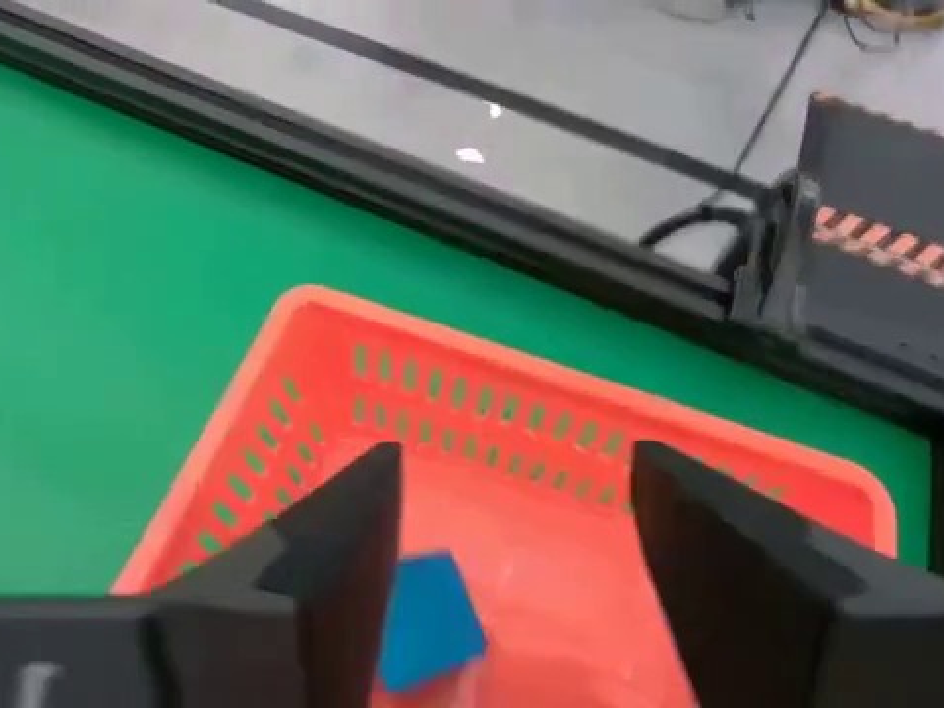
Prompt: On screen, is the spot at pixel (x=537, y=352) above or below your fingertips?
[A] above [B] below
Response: A

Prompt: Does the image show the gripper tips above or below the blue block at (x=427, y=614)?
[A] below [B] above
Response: B

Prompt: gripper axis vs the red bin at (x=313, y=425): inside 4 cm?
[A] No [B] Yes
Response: A

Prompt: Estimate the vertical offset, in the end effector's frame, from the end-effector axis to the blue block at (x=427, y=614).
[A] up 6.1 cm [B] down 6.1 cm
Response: B

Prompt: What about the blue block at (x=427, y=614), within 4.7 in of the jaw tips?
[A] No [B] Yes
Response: B

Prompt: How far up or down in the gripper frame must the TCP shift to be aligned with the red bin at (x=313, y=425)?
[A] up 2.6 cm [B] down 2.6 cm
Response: B

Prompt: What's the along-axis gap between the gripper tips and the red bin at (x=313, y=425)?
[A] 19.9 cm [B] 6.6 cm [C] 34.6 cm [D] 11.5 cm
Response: B

